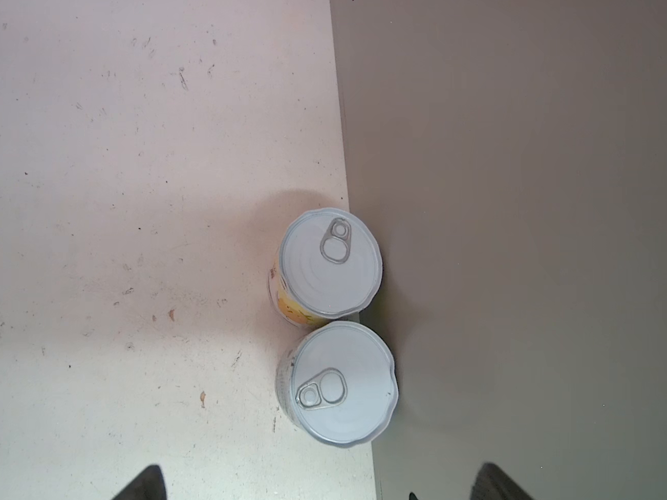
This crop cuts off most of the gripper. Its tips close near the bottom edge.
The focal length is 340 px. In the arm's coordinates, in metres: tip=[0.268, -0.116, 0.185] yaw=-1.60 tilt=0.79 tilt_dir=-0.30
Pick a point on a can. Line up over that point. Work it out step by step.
Can: pixel (336, 372)
Spot straight below the gripper: (252, 433)
Offset right in the picture ~ 0.046 m
Offset up in the picture ~ 0.037 m
Picture right, in the arm's axes = (cos(yaw), sin(yaw)) = (cos(-1.60), sin(-1.60)) = (-0.029, -1.000)
Picture up, in the arm's axes = (-sin(yaw), cos(yaw)) = (1.000, -0.029)
Move = offset right * picture right + offset up * picture up = 0.046 * (-0.029, -1.000) + 0.037 * (1.000, -0.029) = (0.036, -0.047) m
Target = tip + move = (0.268, -0.116) + (0.036, -0.047) = (0.304, -0.163) m
Distance to move = sqrt(0.036**2 + (-0.047)**2) = 0.059 m
Lined up to begin with (within 0.02 m)? 0.059 >= 0.02, so no
